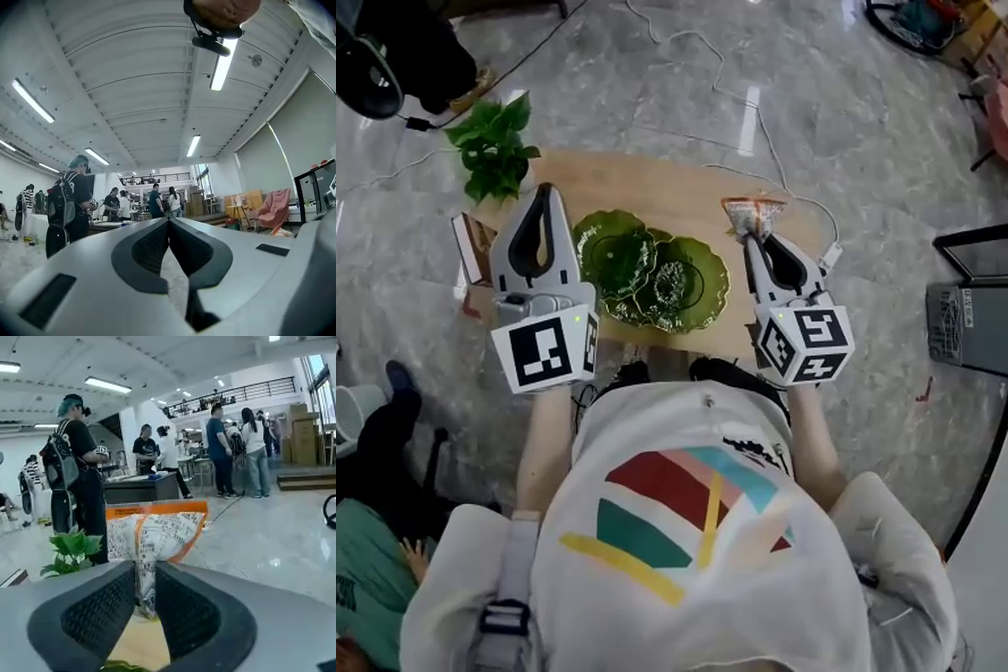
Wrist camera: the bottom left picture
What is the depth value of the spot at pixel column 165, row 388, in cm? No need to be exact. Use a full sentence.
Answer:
In this image, the depth of the spot at pixel column 165, row 388 is roughly 381 centimetres.
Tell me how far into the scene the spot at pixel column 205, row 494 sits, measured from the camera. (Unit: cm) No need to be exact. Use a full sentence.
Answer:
From the lens, the spot at pixel column 205, row 494 is about 360 centimetres away.
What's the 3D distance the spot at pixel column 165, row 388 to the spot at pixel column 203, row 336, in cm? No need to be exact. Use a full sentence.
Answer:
The real-world distance between the spot at pixel column 165, row 388 and the spot at pixel column 203, row 336 is approximately 192 centimetres.
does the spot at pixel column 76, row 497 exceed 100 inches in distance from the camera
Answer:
no
